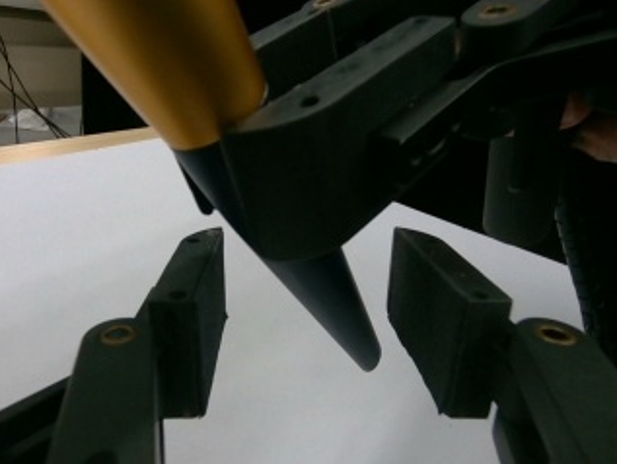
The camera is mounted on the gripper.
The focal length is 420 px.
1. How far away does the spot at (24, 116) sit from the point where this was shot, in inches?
The camera is 61.4 inches from the spot at (24, 116).
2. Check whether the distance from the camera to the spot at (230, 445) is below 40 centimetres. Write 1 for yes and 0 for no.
1
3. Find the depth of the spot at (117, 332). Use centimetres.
I'd estimate 8.1 centimetres.
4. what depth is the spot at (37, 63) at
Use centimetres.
Close to 149.0 centimetres.
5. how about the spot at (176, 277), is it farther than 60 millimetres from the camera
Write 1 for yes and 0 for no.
1
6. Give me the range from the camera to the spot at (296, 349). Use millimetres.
About 258 millimetres.
